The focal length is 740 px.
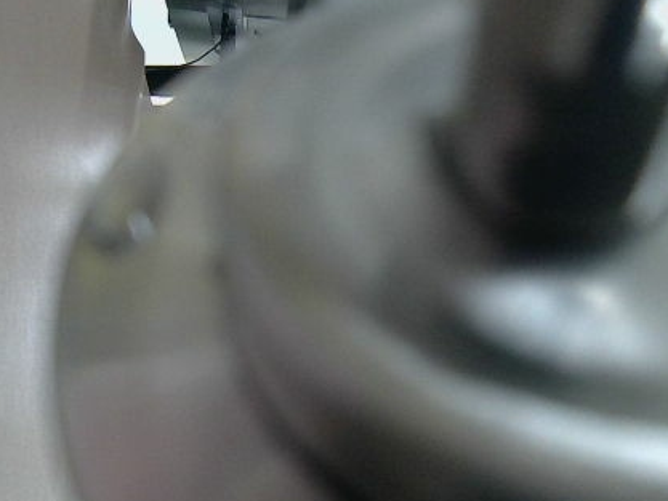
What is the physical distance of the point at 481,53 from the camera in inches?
8.84

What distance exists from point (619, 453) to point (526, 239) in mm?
75

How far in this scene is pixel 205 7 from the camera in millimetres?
908

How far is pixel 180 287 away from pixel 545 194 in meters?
0.12

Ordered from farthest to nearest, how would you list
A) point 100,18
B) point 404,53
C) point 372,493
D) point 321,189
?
1. point 100,18
2. point 404,53
3. point 321,189
4. point 372,493

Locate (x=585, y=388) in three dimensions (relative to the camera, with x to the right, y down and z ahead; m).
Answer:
(0.070, 0.039, 0.208)

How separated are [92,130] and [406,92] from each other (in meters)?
0.46

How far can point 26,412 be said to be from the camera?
0.47 metres

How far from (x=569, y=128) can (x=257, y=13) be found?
0.75 m

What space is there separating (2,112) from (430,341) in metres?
0.33

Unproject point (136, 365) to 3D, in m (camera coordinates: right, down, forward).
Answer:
(-0.057, 0.033, 0.210)

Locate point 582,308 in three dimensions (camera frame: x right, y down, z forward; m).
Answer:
(0.075, 0.017, 0.226)

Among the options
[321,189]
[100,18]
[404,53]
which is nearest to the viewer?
[321,189]

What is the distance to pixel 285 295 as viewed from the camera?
21.9 centimetres

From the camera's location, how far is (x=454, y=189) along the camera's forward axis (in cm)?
24.7

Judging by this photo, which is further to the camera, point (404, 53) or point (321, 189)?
point (404, 53)

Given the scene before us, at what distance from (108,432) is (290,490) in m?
0.05

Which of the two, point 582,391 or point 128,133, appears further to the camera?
point 128,133

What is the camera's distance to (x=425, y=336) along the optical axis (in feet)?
0.70

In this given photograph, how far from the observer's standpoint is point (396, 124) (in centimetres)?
25.9

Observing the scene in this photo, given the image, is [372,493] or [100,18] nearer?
[372,493]

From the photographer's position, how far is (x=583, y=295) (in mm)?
229

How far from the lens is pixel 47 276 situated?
1.714ft
